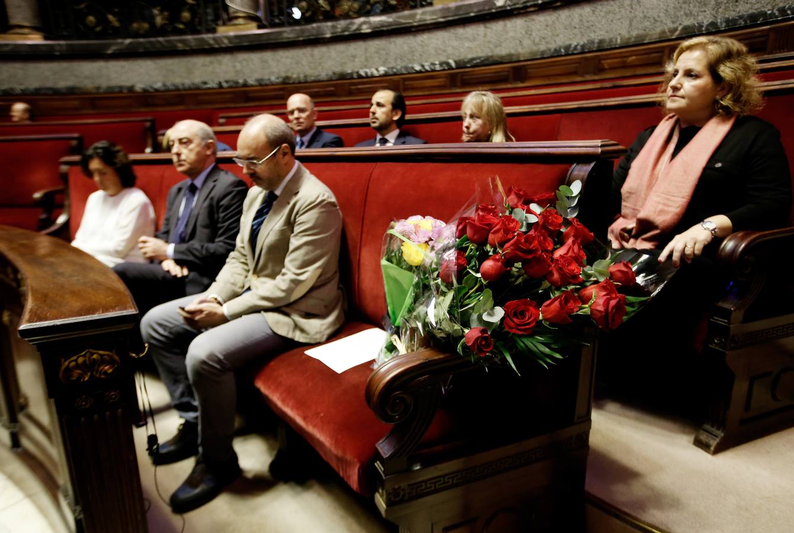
Prompt: Please report the distance between the lens and the spot at pixel (421,376). [cm] Round it. Write numbers in words.
Response: one hundred twenty-four centimetres

Prompt: Which of these is closer to the viewer: the pink scarf or the red rose bouquet?
Response: the red rose bouquet

Prompt: Camera-to-dark blue tie at (184,215) range (cm)? Round it. Write numbers in words.
Response: two hundred fifty centimetres

Prompt: In this picture, how far from the camera is the gray trousers (cm)? Round it. Write numbers in words.
Response: one hundred seventy-seven centimetres

Prompt: Looking at this photo, what's the depth of the red velvet seat cushion at (327,409) (cm)? Round it. Write numbers in words.
Response: one hundred fifty centimetres

Prompt: depth from camera for the black leather shoe at (204,484)
[cm] Round it. Write numbers in words.
Response: one hundred eighty-one centimetres

Prompt: Is it more than 500 centimetres from the camera to the spot at pixel (586,125)? (yes/no)
Response: no

